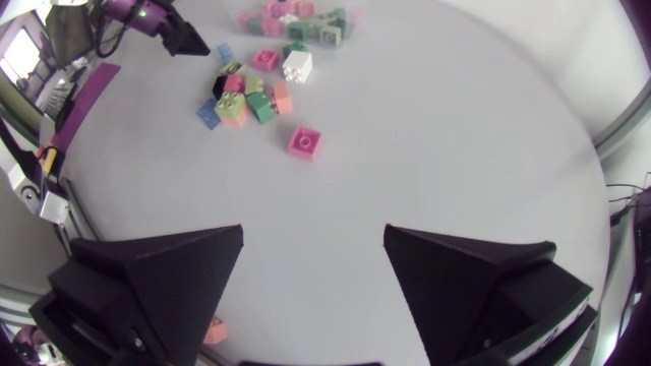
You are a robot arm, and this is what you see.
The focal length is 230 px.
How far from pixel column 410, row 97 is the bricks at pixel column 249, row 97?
9.2 in
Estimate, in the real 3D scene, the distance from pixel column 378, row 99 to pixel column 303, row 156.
5.6 in
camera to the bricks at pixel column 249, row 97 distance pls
11.5 in
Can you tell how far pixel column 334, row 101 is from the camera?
12.5 in
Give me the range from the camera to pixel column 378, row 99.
12.4 in
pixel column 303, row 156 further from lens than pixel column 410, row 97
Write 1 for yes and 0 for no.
0
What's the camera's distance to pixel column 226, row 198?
10.7 in
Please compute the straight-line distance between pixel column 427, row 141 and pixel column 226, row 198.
10.7 in
